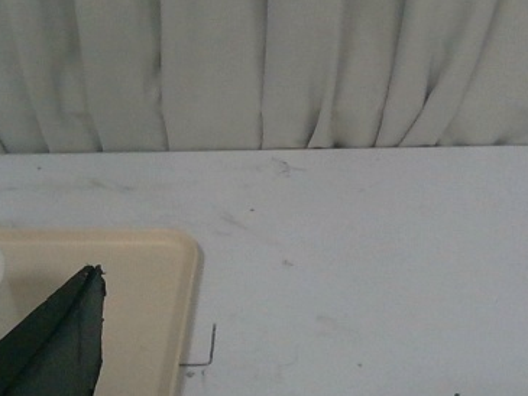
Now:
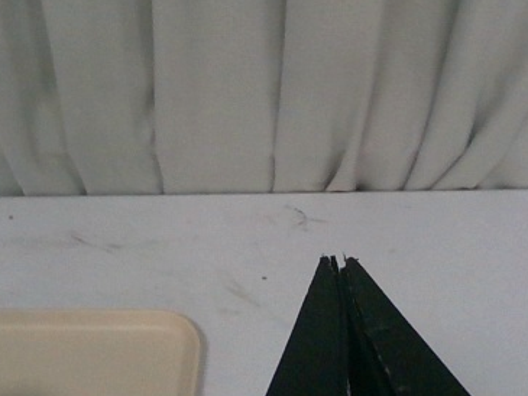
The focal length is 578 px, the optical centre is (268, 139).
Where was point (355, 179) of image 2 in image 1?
[331, 136]
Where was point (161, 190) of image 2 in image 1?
[166, 146]
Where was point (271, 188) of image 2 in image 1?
[260, 145]
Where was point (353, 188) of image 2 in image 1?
[331, 145]
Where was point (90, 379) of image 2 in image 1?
[109, 279]
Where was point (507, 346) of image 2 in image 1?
[449, 257]
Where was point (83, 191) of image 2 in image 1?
[99, 148]
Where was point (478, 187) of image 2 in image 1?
[437, 144]
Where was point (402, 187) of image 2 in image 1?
[373, 144]
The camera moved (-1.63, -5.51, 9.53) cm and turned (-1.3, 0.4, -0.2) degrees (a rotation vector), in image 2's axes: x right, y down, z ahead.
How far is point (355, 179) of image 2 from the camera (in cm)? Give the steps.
Same point in image 1: (331, 136)
Lens distortion: small
Corrected for the turn = (331, 136) rotated by (1.3, -0.4, 0.2) degrees = (327, 123)
Parallax in y = 123 - 179 = -56 px
Pixels from centre = 123 - 139 = -16 px
Depth = (focal length * move down - pixels from centre * move ahead) / parallax = (578 * (-5.51) - (-16) * 9.53) / (-56) = (-3184.78 - (-152.48)) / (-56) = -3032.3 / (-56) = 54.1 cm
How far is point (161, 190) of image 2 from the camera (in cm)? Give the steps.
Same point in image 1: (166, 146)
Lens distortion: small
Corrected for the turn = (166, 146) rotated by (1.3, -0.4, 0.2) degrees = (162, 133)
Parallax in y = 133 - 190 = -57 px
Pixels from centre = 133 - 139 = -6 px
Depth = (focal length * move down - pixels from centre * move ahead) / parallax = (578 * (-5.51) - (-6) * 9.53) / (-57) = (-3184.78 - (-57.18)) / (-57) = -3127.6 / (-57) = 54.9 cm
